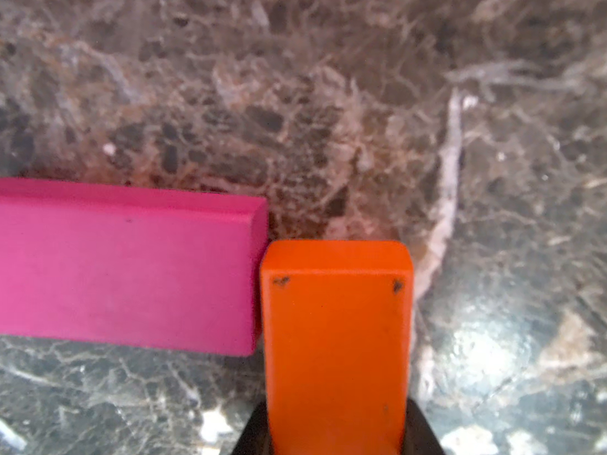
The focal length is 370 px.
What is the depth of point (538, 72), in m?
0.072
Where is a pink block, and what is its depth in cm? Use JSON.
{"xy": [102, 264], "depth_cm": 7.2}
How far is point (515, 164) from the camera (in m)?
0.077
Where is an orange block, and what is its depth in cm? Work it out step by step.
Pixel: (338, 287)
Edge pixels: (267, 380), (407, 382)
Apparent size = √((407 - 267)² + (382 - 380)²) = 140 px
True size ≈ 2.8 cm
Depth = focal length · true size / apparent size = 370 · 2.8 / 140 = 7.4 cm
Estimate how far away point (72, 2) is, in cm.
7.3
